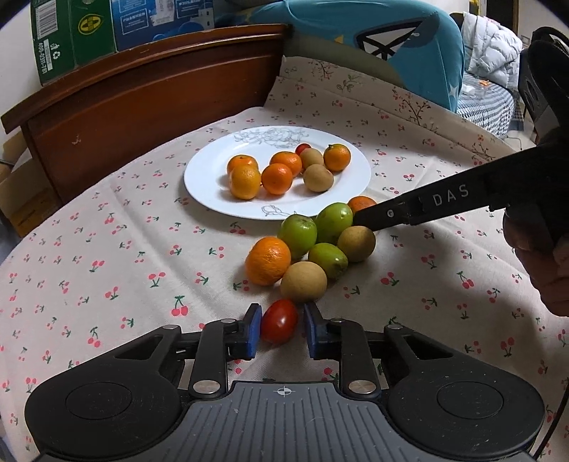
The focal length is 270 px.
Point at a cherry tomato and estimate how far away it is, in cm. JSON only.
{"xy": [279, 320], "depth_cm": 14.4}
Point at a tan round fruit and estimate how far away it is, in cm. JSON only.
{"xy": [305, 281], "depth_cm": 15.9}
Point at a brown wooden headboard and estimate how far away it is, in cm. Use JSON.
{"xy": [129, 101], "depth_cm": 28.8}
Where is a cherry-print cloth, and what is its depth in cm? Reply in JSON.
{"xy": [131, 258], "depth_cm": 20.5}
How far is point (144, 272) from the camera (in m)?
0.195
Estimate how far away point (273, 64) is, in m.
0.411
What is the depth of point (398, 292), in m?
0.177
